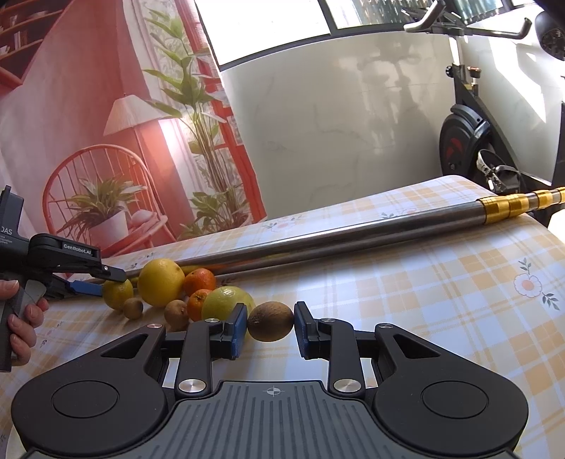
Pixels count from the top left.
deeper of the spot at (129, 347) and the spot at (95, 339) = the spot at (95, 339)
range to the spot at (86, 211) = 68.6 centimetres
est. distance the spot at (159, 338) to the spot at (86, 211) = 83.0 centimetres
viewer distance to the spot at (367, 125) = 117.0 centimetres
